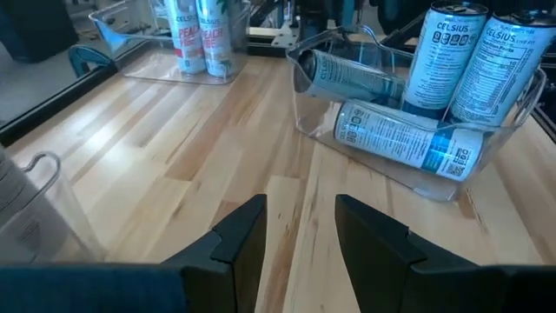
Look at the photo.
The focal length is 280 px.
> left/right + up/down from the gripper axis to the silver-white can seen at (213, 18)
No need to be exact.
0.12 meters to the left; 0.11 meters up
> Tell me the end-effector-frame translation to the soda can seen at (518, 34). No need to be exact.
0.20 meters to the right; 0.07 meters up; 0.17 meters forward
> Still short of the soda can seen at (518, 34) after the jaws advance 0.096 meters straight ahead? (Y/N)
Y
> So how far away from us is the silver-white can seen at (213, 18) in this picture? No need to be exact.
~0.45 meters
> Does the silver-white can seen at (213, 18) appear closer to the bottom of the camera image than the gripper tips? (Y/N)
N
